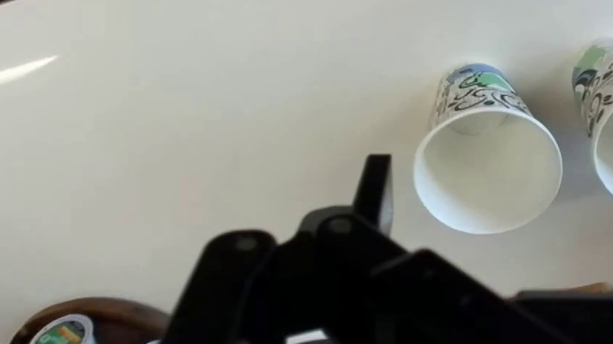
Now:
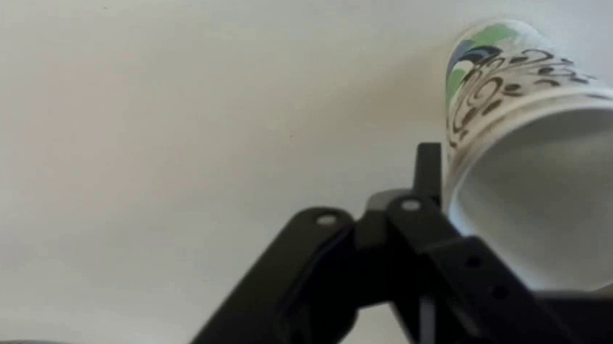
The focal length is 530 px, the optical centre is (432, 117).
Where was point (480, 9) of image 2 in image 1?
[582, 37]
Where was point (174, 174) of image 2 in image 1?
[398, 186]
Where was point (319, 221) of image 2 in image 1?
on the gripper
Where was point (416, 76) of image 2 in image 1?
[545, 91]
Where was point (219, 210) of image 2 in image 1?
hidden
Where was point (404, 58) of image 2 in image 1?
[534, 81]
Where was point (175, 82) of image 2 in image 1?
[390, 129]
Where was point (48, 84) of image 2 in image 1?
[319, 145]
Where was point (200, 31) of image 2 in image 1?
[400, 94]
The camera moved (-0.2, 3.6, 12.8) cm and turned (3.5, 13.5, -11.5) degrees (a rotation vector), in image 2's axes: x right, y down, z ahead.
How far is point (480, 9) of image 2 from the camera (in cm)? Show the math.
Match in image 1: (582, 37)
Lens distortion: small
With the camera's turn undone = (582, 37) rotated by (-3.5, -13.5, 11.5) degrees = (463, 90)
Parallax in y = 90 − 9 = 81 px
Pixels from centre = 90 − 117 = -27 px
Depth = (focal length × move down − pixels from centre × move ahead) / parallax = (530 × 3.6 − (-27) × 12.8) / 81 = (1908 − (-345.6)) / 81 = 2253.6 / 81 = 27.8 cm
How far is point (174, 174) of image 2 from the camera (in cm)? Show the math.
Match in image 1: (398, 186)
Lens distortion: small
With the camera's turn undone = (398, 186) rotated by (-3.5, -13.5, 11.5) degrees = (251, 202)
Parallax in x = 251 − 174 = 77 px
Pixels from centre = 251 − 432 = -181 px
Depth = (focal length × move right − pixels from centre × move ahead) / parallax = (530 × (-0.2) − (-181) × 12.8) / 77 = (-106 − (-2316.8)) / 77 = 2210.8 / 77 = 28.7 cm
